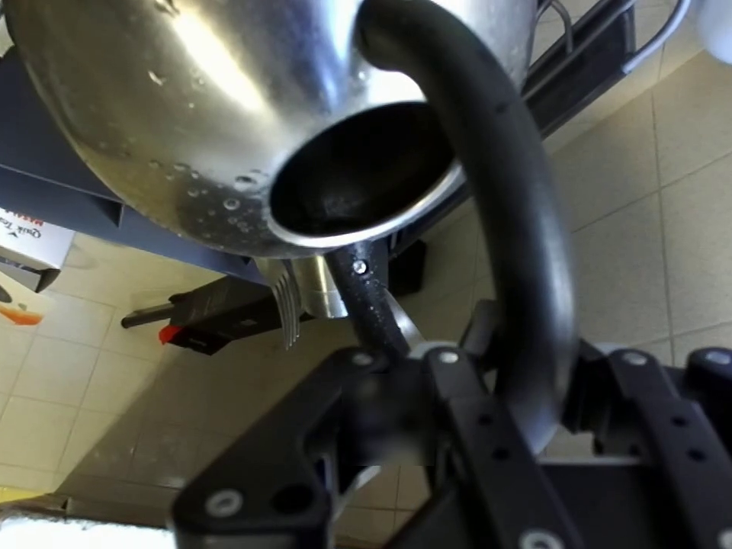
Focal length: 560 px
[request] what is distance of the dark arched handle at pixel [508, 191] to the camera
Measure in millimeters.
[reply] 118mm
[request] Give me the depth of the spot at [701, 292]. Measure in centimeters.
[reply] 32.5cm
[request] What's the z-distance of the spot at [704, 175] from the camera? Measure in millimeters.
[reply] 349mm
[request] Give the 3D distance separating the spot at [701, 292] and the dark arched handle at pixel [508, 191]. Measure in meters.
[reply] 0.271m
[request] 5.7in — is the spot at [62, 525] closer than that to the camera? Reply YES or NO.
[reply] NO
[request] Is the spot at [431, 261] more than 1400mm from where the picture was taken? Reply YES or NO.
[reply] NO
